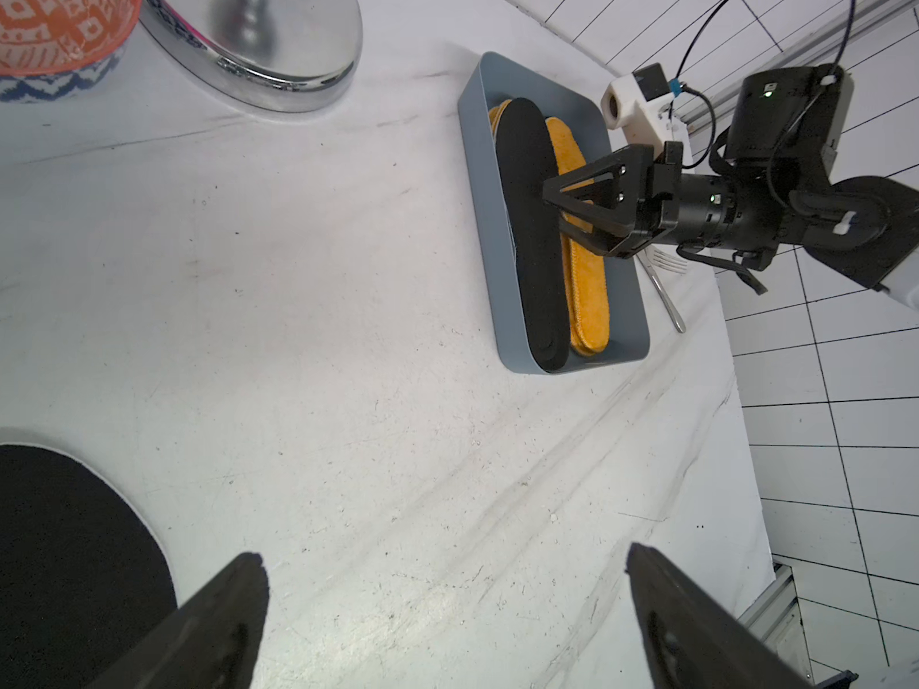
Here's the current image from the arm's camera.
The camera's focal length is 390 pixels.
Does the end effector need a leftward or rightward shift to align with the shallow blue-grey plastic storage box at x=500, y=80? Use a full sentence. Relative to the gripper, the shallow blue-grey plastic storage box at x=500, y=80 is on the right.
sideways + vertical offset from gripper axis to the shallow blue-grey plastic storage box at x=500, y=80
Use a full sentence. The sideways and vertical offset from the gripper's axis to the shallow blue-grey plastic storage box at x=500, y=80 is 0.063 m to the right and 0.131 m up.
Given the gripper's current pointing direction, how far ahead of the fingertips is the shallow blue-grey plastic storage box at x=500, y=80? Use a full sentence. Only counting the approach direction, the shallow blue-grey plastic storage box at x=500, y=80 is forward of the fingertip plane by 0.360 m.
